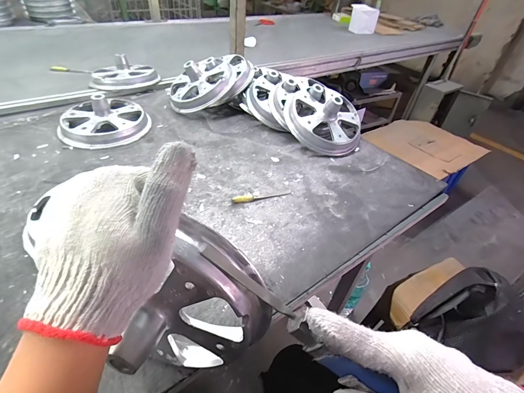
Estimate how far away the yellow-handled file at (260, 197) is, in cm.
56.9
